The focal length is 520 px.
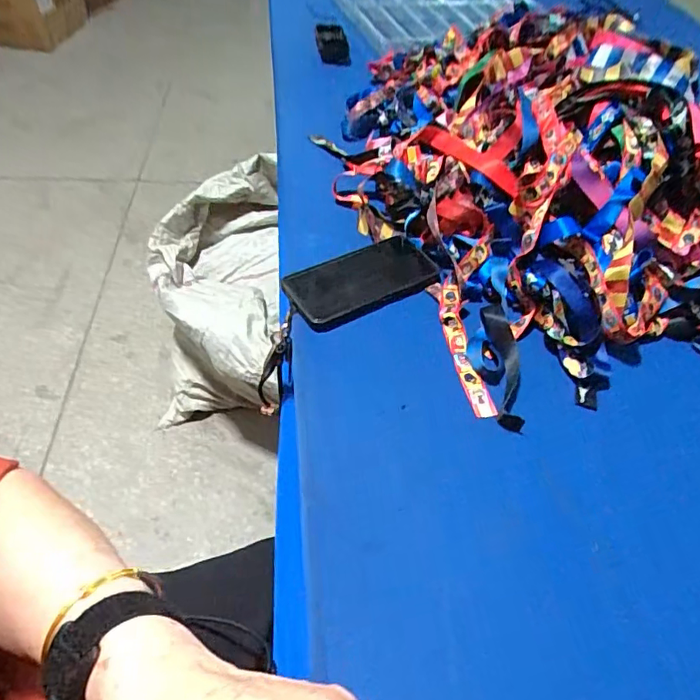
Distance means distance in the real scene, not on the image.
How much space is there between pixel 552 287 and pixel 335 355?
0.23 metres

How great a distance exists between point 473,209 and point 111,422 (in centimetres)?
103.8

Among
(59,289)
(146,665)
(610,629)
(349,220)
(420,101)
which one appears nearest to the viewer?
(146,665)

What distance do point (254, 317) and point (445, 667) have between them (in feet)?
2.46

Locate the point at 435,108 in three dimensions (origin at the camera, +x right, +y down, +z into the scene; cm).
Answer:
(12.9, -36.6, 78.4)

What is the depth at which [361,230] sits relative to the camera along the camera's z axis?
0.63m

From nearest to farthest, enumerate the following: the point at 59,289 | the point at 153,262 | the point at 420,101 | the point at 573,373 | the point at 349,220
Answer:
the point at 573,373 < the point at 349,220 < the point at 420,101 < the point at 153,262 < the point at 59,289

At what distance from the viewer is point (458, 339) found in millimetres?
528

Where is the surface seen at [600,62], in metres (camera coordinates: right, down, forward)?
(0.292, -0.335, 0.602)

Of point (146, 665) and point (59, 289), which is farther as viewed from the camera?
point (59, 289)

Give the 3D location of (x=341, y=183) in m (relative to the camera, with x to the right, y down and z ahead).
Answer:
(-0.011, -0.213, 0.663)

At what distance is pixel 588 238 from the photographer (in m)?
0.56

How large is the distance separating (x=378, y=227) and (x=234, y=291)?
0.65 m

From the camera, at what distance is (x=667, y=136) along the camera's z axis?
1.813 ft

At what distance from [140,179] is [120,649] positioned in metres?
1.90

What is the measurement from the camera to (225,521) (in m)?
1.14

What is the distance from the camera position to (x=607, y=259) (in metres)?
0.55

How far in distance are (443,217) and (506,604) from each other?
398 millimetres

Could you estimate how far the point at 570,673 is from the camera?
0.45m

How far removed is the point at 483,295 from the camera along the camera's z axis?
56.1cm

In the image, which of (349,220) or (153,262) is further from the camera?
(153,262)

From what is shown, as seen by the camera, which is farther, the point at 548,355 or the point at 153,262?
the point at 153,262

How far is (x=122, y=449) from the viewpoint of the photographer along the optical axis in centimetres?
121.4
